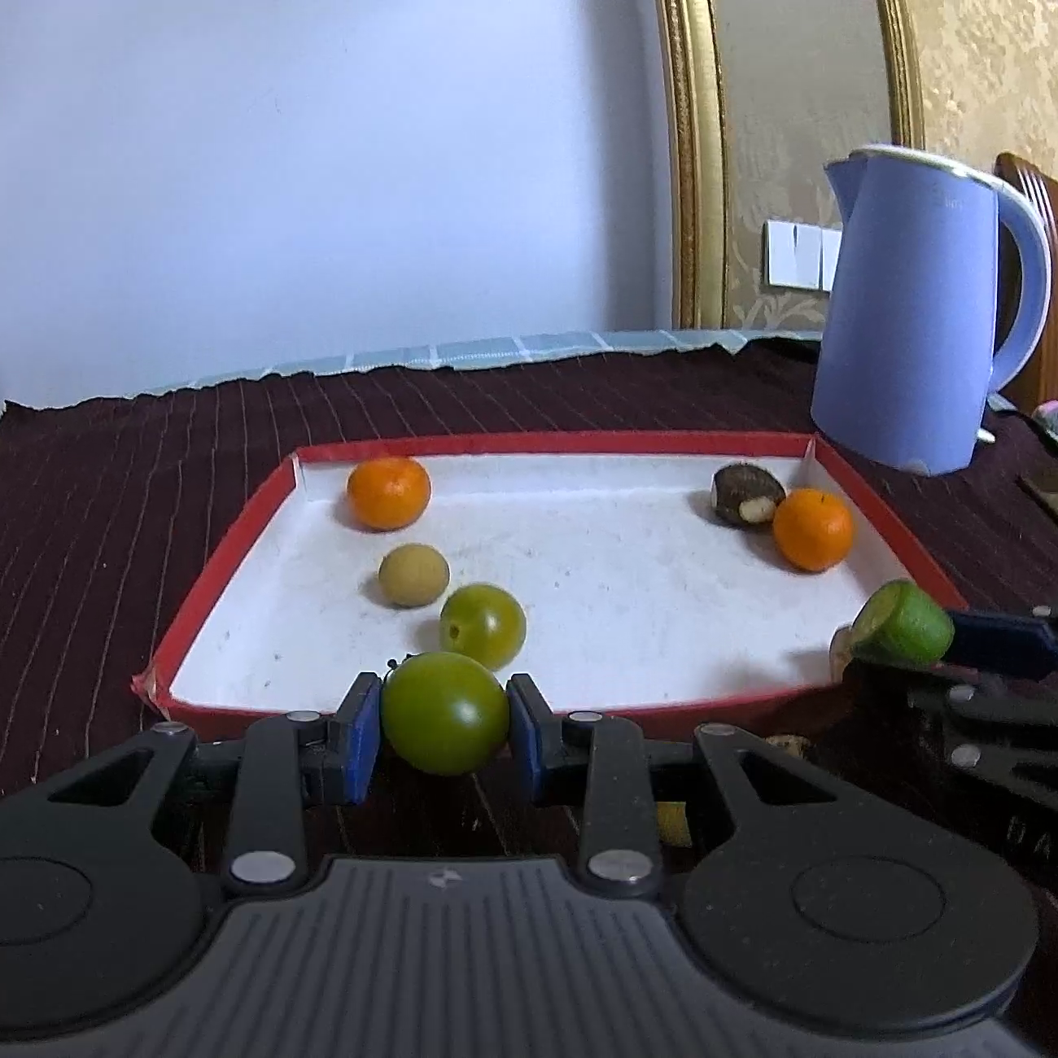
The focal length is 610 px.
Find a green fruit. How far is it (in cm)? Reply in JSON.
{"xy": [442, 706], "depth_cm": 13.5}
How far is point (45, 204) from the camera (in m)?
0.736
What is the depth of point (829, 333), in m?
0.378
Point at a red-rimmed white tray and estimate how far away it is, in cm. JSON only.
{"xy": [668, 618], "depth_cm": 24.8}
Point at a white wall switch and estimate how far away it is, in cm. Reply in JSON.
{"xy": [826, 237], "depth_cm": 63.2}
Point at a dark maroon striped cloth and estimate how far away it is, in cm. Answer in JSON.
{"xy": [3, 637], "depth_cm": 27.2}
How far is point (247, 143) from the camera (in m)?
0.709
